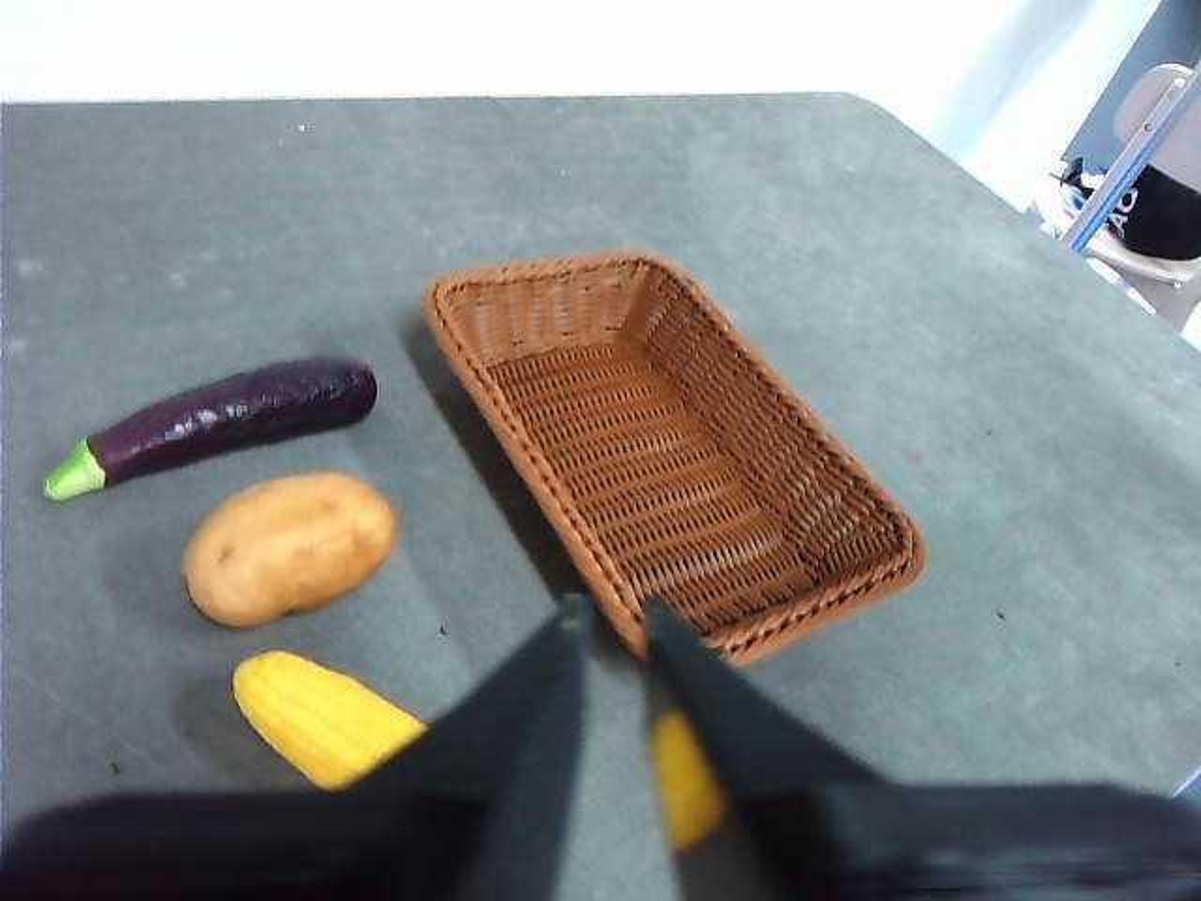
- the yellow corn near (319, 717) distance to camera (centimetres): 34.1
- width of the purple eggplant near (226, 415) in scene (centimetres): 3.6
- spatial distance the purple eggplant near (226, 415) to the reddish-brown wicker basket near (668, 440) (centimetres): 26.2
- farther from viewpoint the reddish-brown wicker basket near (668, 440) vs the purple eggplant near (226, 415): reddish-brown wicker basket
